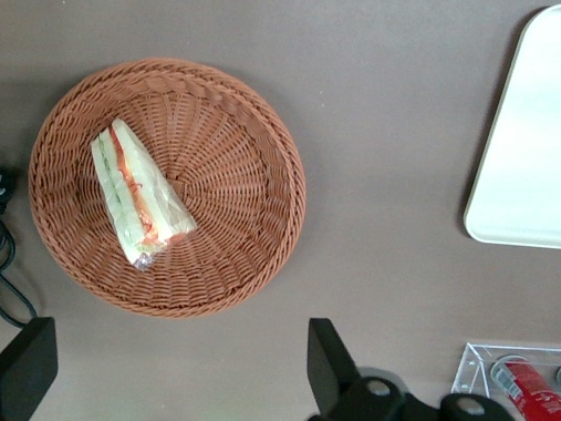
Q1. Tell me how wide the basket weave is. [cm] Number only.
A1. 29.2

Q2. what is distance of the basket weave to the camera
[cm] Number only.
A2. 47.3

